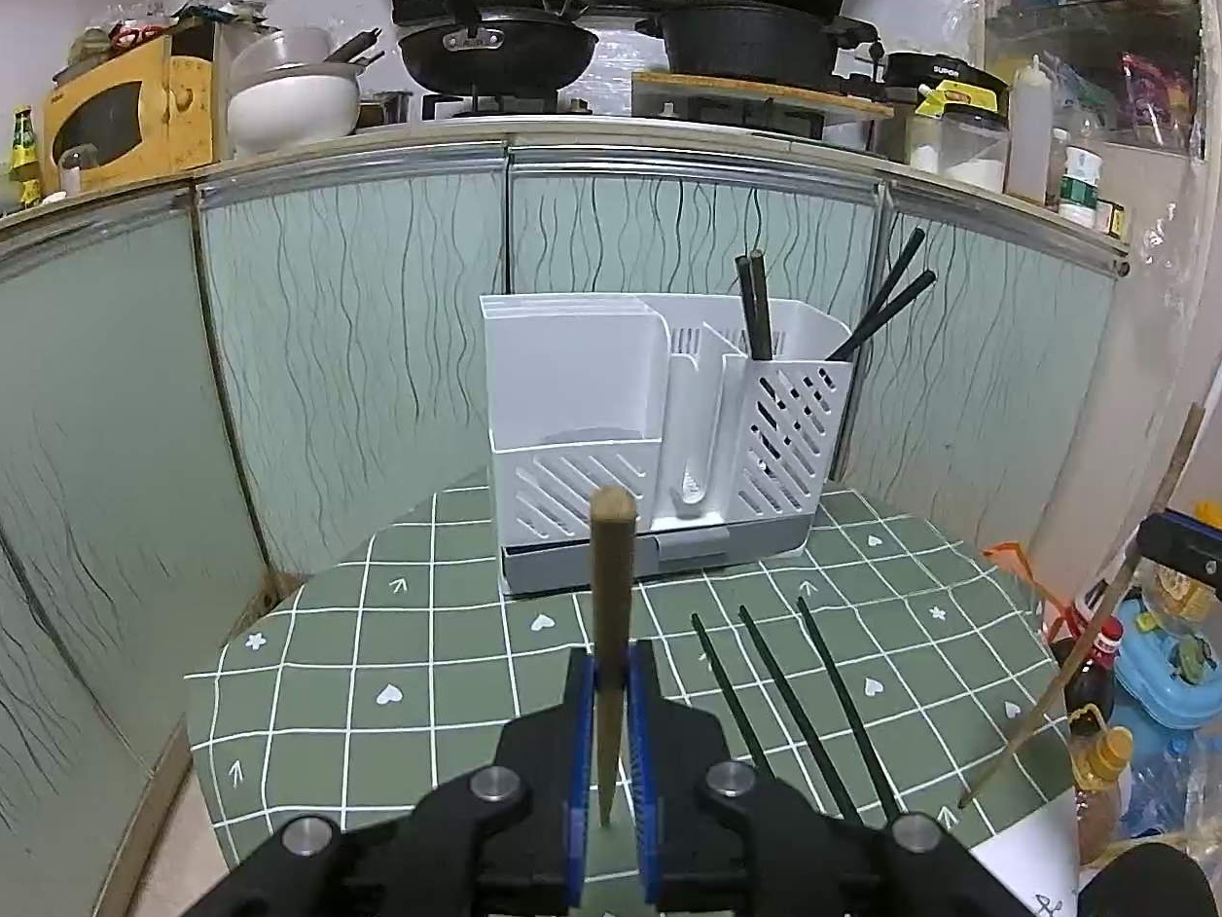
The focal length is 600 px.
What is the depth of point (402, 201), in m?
0.616
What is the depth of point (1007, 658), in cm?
36.2
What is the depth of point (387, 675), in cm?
33.6
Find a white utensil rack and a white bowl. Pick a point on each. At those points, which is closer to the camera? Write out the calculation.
White utensil rack: at (645, 394), depth ≈ 35.9 cm
White bowl: at (300, 108), depth ≈ 53.9 cm
Comparison: 35.9 < 53.9
Closer: white utensil rack
